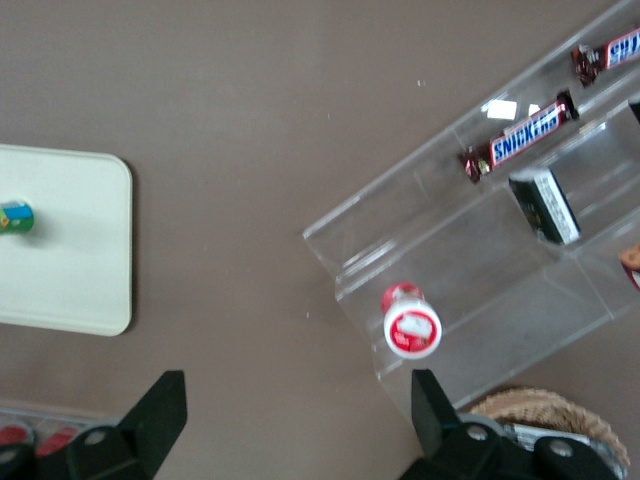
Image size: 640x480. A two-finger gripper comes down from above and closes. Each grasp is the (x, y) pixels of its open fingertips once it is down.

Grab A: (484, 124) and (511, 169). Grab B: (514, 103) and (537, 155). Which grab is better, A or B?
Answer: B

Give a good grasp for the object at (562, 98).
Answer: [[503, 122], [526, 150]]

